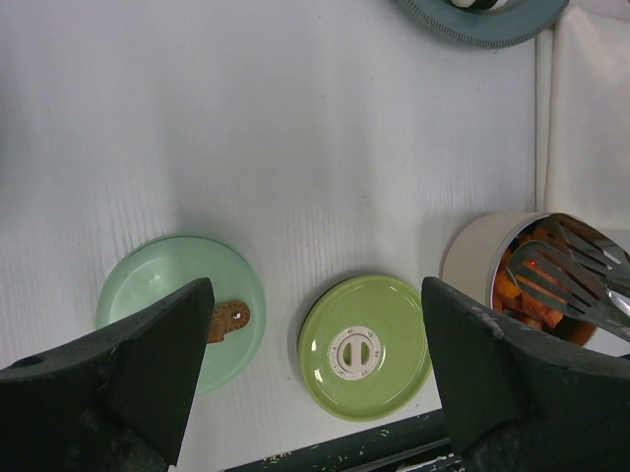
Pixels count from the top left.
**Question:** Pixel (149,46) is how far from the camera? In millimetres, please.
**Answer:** 247 millimetres

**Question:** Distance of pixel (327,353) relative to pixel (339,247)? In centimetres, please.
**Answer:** 8.0 centimetres

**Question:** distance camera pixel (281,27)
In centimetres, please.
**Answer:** 27.1 centimetres

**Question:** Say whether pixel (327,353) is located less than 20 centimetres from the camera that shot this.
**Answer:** No

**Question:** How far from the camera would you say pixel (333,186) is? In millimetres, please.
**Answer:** 291 millimetres

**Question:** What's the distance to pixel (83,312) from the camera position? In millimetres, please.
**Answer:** 245 millimetres

